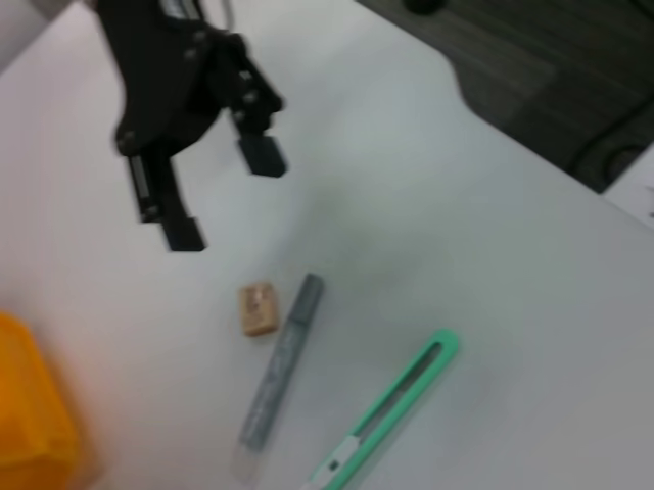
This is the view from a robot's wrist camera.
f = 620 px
> Range to point (x=200, y=34)?
(A) 12.9cm (B) 29.8cm (C) 19.6cm
(B) 29.8cm
> Between point (x=281, y=60) and point (x=510, y=418), how far is it?
(A) 51.4cm (B) 32.6cm
(B) 32.6cm
> From this vantage point, how far off is point (x=470, y=439)?
(A) 33.4cm (B) 50.7cm
(A) 33.4cm
> Please determine how far apart point (x=574, y=82) and point (x=470, y=439) are.
(A) 62.0cm (B) 132.5cm
(B) 132.5cm
> What's the length of the vector from point (x=415, y=343) to point (x=619, y=214)?
(A) 48.3cm (B) 13.6cm (C) 25.6cm (D) 91.2cm
(B) 13.6cm
